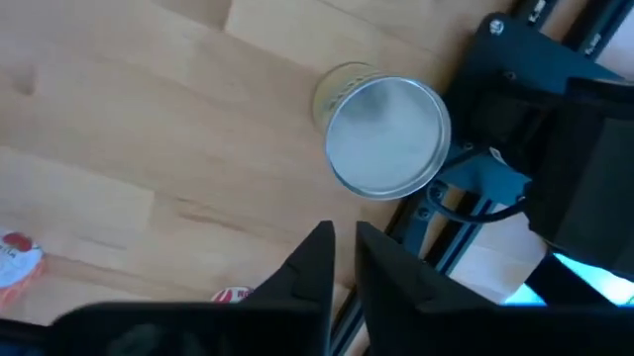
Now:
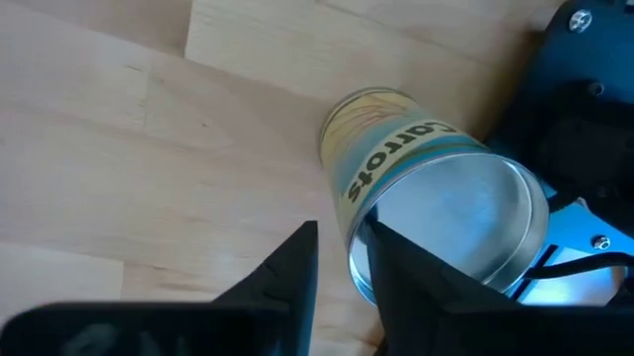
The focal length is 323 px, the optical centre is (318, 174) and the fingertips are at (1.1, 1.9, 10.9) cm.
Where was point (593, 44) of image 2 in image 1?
[506, 45]
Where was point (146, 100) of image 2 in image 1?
[192, 62]
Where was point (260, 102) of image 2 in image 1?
[271, 68]
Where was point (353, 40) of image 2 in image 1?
[341, 28]
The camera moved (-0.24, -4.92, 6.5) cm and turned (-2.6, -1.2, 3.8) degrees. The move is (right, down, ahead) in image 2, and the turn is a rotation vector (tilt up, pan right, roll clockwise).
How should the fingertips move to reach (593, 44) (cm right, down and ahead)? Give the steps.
In image 1: (506, 45)
Lens distortion: small
Corrected for the turn = (506, 45) rotated by (2.6, 1.2, -3.8) degrees = (509, 13)
Parallax in x = 509 - 593 = -84 px
Pixels from centre = 509 - 318 = 191 px
Depth = (focal length * move right - pixels from centre * move ahead) / parallax = (323 * (-0.24) - 191 * 6.5) / (-84) = (-77.52 - 1241.5) / (-84) = -1319.02 / (-84) = 15.7 cm
Right of the camera ~ 13.6 cm
Down from the camera ~ -6.4 cm
From the fingertips = (right, down, depth) - fingertips = (13.6, -6.4, 15.7) - (1.1, 1.9, 10.9) = (12.5, -8.3, 4.8) cm
Between the fingers? no
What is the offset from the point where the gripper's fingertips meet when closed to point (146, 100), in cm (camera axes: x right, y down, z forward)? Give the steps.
In image 1: (192, 62)
Lens distortion: small
Corrected for the turn = (192, 62) rotated by (2.6, 1.2, -3.8) degrees = (190, 55)
Parallax in y = 55 - 100 = -45 px
Pixels from centre = 55 - 174 = -119 px
Depth = (focal length * move down - pixels from centre * move ahead) / parallax = (323 * (-4.92) - (-119) * 6.5) / (-45) = (-1589.16 - (-773.5)) / (-45) = -815.66 / (-45) = 18.1 cm
Right of the camera = (x - centre x) * depth / focal length = (146 - 318) * 18.1 / 323 = -9.6 cm
Down from the camera = (y - centre y) * depth / focal length = (100 - 174) * 18.1 / 323 = -4.1 cm
From the fingertips = (right, down, depth) - fingertips = (-9.6, -4.1, 18.1) - (1.1, 1.9, 10.9) = (-10.7, -6.0, 7.2) cm
Between the fingers? no
